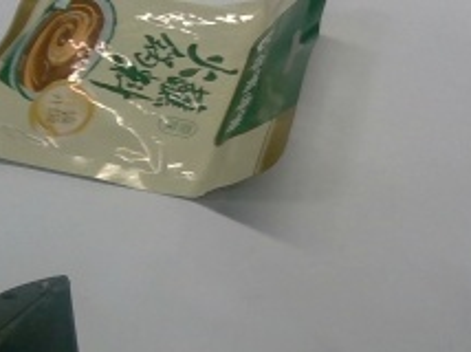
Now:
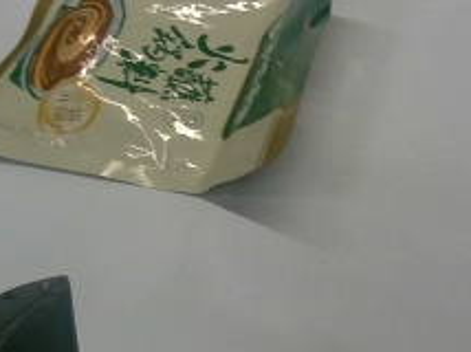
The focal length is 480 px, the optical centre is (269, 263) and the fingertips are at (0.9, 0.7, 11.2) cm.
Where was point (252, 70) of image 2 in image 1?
[242, 81]
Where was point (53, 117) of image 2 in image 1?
[46, 119]
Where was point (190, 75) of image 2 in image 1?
[182, 84]
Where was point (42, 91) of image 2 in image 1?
[34, 91]
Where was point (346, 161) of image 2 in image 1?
[332, 171]
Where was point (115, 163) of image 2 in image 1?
[111, 167]
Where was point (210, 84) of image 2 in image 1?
[202, 93]
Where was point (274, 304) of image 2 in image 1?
[269, 304]
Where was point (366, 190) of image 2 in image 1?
[352, 198]
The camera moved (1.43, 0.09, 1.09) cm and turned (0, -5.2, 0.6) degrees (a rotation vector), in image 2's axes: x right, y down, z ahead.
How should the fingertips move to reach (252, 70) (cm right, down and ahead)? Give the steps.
Match in image 1: (242, 81)
Lens distortion: small
Without the rotation = (242, 81) rotated by (0, 5.2, -0.6) degrees = (284, 81)
Shift in x = 284 - 252 = 32 px
Pixels from centre = 284 - 269 = 15 px
Depth = (focal length · move right - pixels from centre · move ahead) / shift = (480 · 1.43 - 15 · 1.09) / 32 = (686.4 - 16.35) / 32 = 670.05 / 32 = 20.9 cm
Right of the camera = (x - centre x) · depth / focal length = (252 - 269) · 20.9 / 480 = -0.7 cm
Down from the camera = (y - centre y) · depth / focal length = (70 - 263) · 20.9 / 480 = -8.4 cm
Offset = (right, down, depth) - fingertips = (-0.7, -8.4, 20.9) - (0.9, 0.7, 11.2) = (-1.6, -9.1, 9.7) cm
Would closing now pinch that exact spot? no
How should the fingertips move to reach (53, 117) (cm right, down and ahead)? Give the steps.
Match in image 1: (46, 119)
Lens distortion: small
Without the rotation = (46, 119) rotated by (0, 5.2, -0.6) degrees = (96, 126)
Shift in x = 96 - 53 = 43 px
Pixels from centre = 96 - 269 = -173 px
Depth = (focal length · move right - pixels from centre · move ahead) / shift = (480 · 1.43 - (-173) · 1.09) / 43 = (686.4 - (-188.57)) / 43 = 874.97 / 43 = 20.3 cm
Right of the camera = (x - centre x) · depth / focal length = (53 - 269) · 20.3 / 480 = -9.1 cm
Down from the camera = (y - centre y) · depth / focal length = (117 - 263) · 20.3 / 480 = -6.2 cm
Offset = (right, down, depth) - fingertips = (-9.1, -6.2, 20.3) - (0.9, 0.7, 11.2) = (-10.0, -6.9, 9.1) cm
Would closing now pinch that exact spot? no
